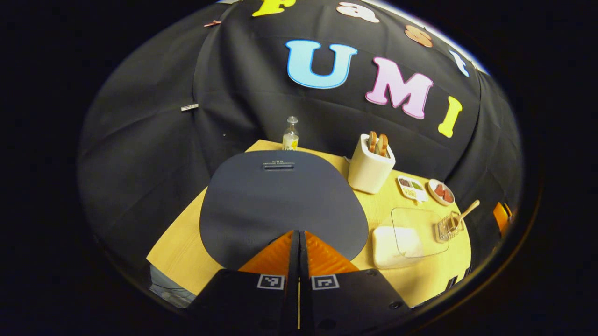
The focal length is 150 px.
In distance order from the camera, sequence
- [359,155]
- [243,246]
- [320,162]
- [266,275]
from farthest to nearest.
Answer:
[359,155]
[320,162]
[243,246]
[266,275]

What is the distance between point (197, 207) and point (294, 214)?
0.35 m

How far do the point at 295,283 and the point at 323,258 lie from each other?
0.03 m

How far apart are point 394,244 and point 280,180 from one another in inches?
14.24

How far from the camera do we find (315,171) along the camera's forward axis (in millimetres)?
207

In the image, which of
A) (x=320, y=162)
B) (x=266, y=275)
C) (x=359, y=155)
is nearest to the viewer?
(x=266, y=275)

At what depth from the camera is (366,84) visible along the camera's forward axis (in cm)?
55.6

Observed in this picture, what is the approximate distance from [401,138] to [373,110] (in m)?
0.24

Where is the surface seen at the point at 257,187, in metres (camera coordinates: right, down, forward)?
(-0.050, 0.023, 0.175)

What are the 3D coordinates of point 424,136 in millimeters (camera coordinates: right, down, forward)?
(726, -225, 616)

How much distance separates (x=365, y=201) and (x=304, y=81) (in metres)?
0.65

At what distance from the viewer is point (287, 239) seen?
0.397 ft

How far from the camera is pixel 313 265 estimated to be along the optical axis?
0.266 ft

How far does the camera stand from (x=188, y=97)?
0.56 meters

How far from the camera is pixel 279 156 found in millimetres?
218

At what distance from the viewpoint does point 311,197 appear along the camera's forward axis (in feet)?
0.57

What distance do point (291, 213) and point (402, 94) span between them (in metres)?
0.83

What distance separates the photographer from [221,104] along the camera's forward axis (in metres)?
0.66

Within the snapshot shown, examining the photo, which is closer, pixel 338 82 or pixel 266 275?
pixel 266 275

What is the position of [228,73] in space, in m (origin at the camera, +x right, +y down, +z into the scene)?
(-0.371, -0.585, 0.554)

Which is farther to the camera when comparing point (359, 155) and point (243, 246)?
point (359, 155)

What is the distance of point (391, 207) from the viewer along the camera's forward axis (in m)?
0.44
